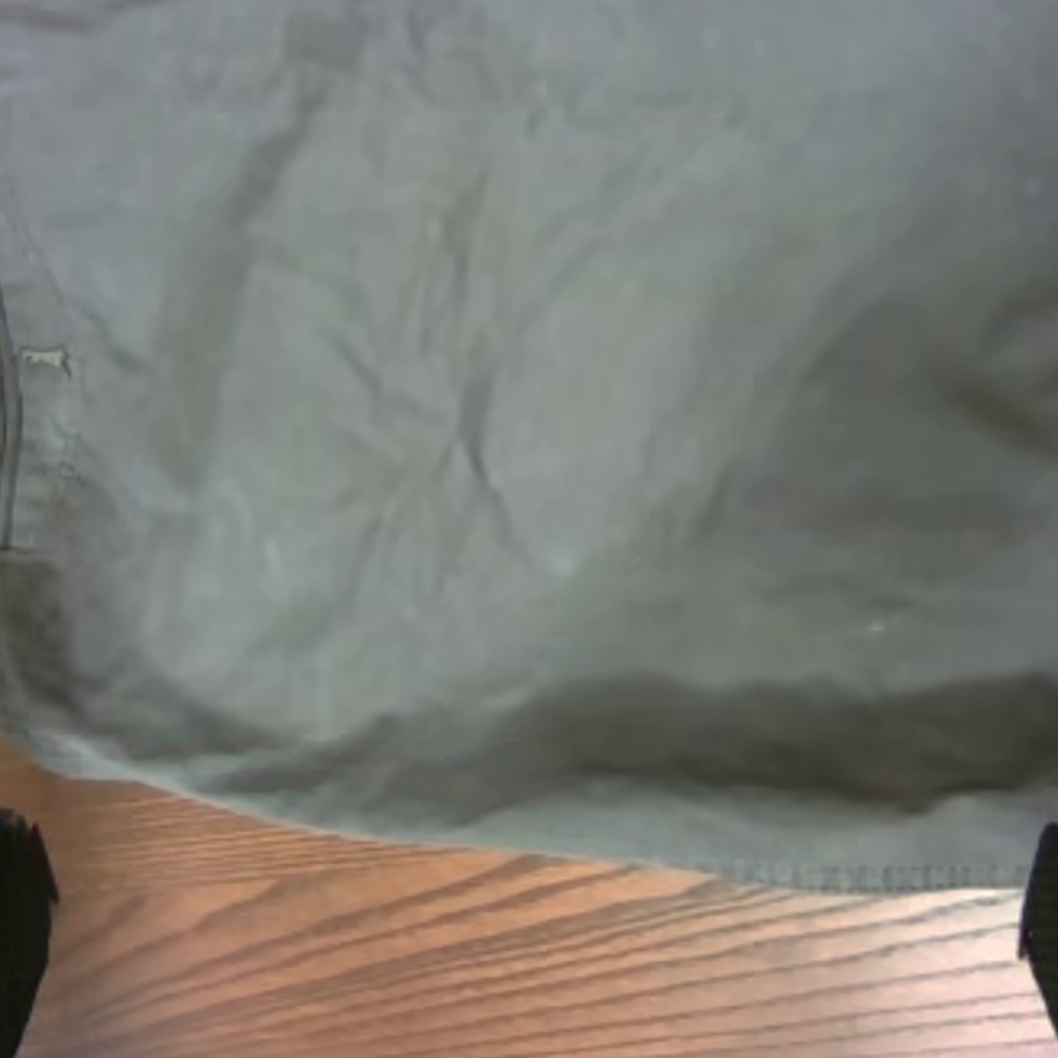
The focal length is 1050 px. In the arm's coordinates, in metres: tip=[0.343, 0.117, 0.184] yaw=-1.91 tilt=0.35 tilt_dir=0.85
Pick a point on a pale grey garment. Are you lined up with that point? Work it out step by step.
Pale grey garment: at (723, 389)
Where the gripper would land: (781, 407)
Offset right in the image ≈ -0.016 m
Offset up in the image ≈ 0.003 m
Image right, in the arm's axes = (cos(yaw), sin(yaw)) = (cos(-1.91), sin(-1.91)) = (-0.333, -0.943)
Image up, in the arm's axes = (-sin(yaw), cos(yaw)) = (0.943, -0.333)
Move = offset right · image right + offset up · image up = -0.016 · (-0.333, -0.943) + 0.003 · (0.943, -0.333) = (0.008, 0.014) m
Goal = tip + move = (0.343, 0.117) + (0.008, 0.014) = (0.351, 0.131) m
Length of the move = √(0.008² + 0.014²) = 0.016 m
Lined up (within 0.02 m)? 0.016 < 0.02, so yes
